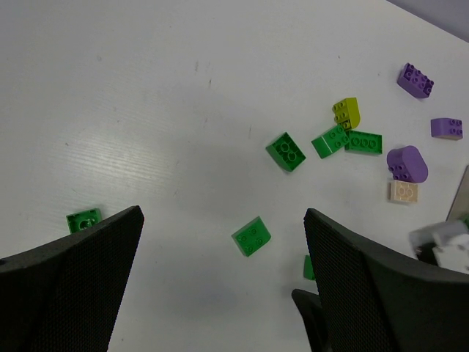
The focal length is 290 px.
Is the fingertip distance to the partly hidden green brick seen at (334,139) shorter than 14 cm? No.
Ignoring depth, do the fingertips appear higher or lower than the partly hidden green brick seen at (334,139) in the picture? Lower.
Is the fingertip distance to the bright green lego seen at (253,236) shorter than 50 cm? Yes.
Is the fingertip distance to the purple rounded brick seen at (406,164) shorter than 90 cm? Yes.
